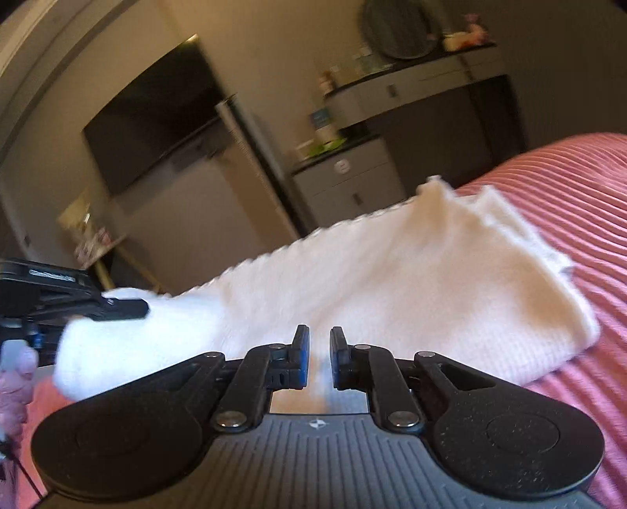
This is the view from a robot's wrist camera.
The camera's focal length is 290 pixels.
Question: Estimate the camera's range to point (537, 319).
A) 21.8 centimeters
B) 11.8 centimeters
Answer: B

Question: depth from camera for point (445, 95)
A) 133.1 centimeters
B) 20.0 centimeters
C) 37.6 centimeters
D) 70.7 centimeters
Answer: A

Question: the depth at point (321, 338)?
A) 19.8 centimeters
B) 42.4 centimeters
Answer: A

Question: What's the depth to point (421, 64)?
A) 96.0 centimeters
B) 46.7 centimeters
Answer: A

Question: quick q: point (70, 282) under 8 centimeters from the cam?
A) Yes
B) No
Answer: B

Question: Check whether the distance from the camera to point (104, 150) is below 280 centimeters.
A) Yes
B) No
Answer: A

